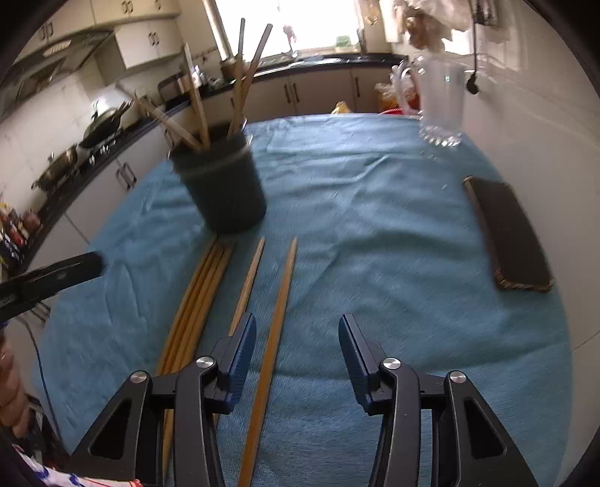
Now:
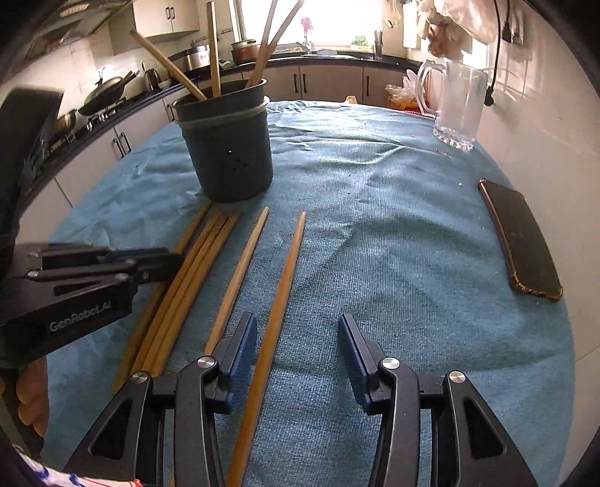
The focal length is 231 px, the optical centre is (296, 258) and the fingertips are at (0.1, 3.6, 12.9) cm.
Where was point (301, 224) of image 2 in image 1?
[293, 250]
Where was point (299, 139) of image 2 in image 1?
[290, 161]
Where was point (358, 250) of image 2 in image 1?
[344, 268]
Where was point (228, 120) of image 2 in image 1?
[218, 165]
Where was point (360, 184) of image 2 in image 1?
[346, 203]
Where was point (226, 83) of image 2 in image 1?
[213, 126]
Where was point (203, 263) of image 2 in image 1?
[207, 295]
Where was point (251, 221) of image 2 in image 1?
[250, 251]
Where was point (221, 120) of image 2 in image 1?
[212, 166]
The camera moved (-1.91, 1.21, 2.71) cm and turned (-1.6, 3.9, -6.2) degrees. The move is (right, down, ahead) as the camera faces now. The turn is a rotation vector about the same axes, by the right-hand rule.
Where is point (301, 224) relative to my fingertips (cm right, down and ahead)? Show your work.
Match in image 1: (293, 250)
Lens distortion: small
Corrected for the turn = (293, 250) rotated by (1.6, -3.9, 6.2) degrees = (278, 242)
Parallax in x = 278 - 301 = -23 px
Pixels from centre = 278 - 296 = -18 px
Depth = (focal length * move right - pixels from centre * move ahead) / parallax = (231 * (-1.91) - (-18) * 2.71) / (-23) = (-441.21 - (-48.78)) / (-23) = -392.43 / (-23) = 17.1 cm
Right of the camera = (x - centre x) * depth / focal length = (301 - 296) * 17.1 / 231 = 0.4 cm
Down from the camera = (y - centre y) * depth / focal length = (224 - 258) * 17.1 / 231 = -2.5 cm
Offset = (right, down, depth) - fingertips = (0.4, -2.5, 17.1) - (0.1, 3.6, 12.9) = (0.3, -6.1, 4.2) cm
Would closing now pinch that exact spot? no
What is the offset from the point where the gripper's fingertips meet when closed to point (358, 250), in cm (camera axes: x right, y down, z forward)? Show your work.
Match in image 1: (344, 268)
Lens distortion: small
Corrected for the turn = (344, 268) rotated by (1.6, -3.9, 6.2) degrees = (327, 266)
Parallax in x = 327 - 358 = -31 px
Pixels from centre = 327 - 296 = 31 px
Depth = (focal length * move right - pixels from centre * move ahead) / parallax = (231 * (-1.91) - 31 * 2.71) / (-31) = (-441.21 - 84.01) / (-31) = -525.22 / (-31) = 16.9 cm
Right of the camera ≈ 4.7 cm
Down from the camera ≈ -0.6 cm
Offset = (right, down, depth) - fingertips = (4.7, -0.6, 16.9) - (0.1, 3.6, 12.9) = (4.6, -4.2, 4.0) cm
Would closing now pinch that exact spot? no
